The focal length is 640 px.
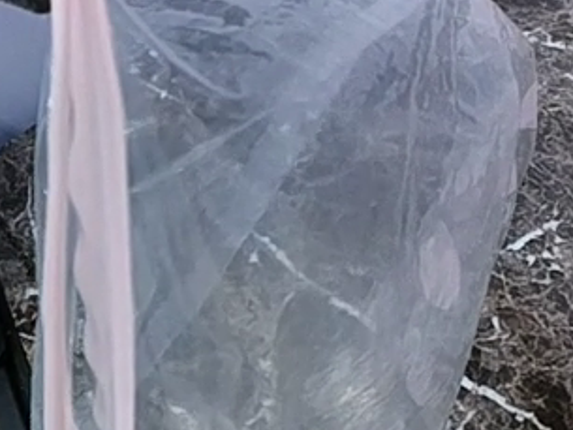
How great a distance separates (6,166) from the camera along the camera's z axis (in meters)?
0.579

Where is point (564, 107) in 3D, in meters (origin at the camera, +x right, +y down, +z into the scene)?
(0.206, -0.079, 0.443)

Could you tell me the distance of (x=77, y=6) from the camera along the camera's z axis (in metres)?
0.061

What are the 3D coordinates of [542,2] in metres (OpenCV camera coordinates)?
(0.230, -0.187, 0.524)

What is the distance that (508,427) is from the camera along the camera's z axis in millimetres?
314

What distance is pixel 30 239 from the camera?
0.502m

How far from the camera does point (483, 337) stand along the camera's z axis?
1.150ft

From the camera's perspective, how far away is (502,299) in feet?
1.189

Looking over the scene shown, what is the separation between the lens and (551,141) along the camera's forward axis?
42.6 centimetres

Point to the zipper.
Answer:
(72,177)

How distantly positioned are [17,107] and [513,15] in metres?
0.500

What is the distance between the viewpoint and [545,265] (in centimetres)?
36.8
